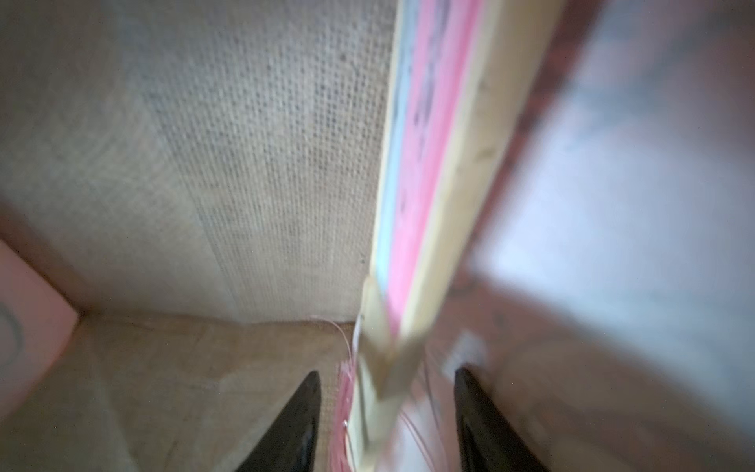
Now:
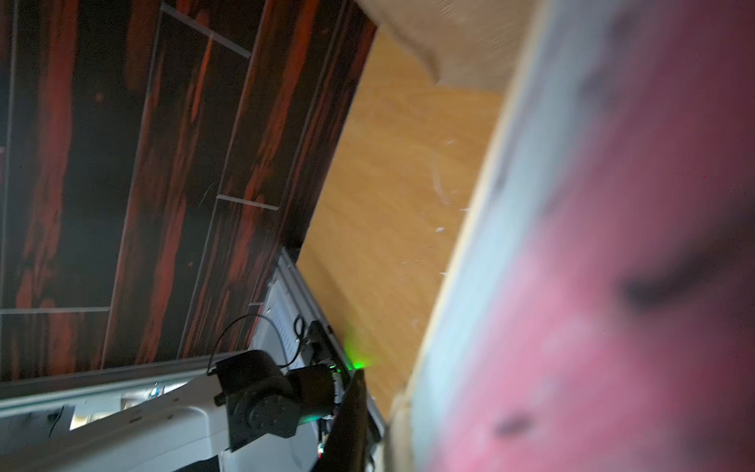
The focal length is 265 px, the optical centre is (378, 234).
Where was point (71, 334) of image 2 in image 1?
out of view
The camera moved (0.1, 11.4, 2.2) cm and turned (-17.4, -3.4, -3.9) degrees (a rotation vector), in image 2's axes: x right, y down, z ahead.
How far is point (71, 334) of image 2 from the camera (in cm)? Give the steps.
In image 1: out of view, so can't triangulate
Depth ≈ 45.5 cm
